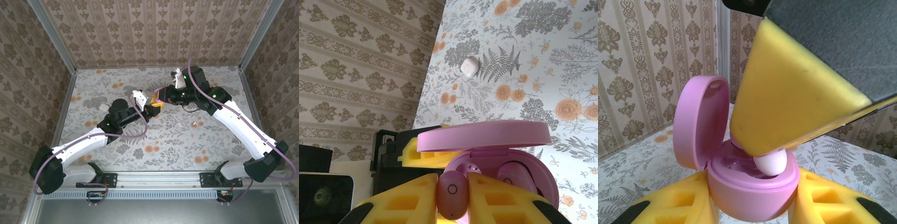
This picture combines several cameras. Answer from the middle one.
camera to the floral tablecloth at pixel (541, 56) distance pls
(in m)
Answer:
0.391 metres.
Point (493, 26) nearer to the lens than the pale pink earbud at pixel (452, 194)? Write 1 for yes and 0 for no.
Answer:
0
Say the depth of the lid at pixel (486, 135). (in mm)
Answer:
64 millimetres.
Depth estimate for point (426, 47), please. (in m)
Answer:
0.767 metres.
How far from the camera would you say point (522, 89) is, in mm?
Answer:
412 millimetres.
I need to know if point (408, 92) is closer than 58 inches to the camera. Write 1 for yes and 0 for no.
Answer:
1
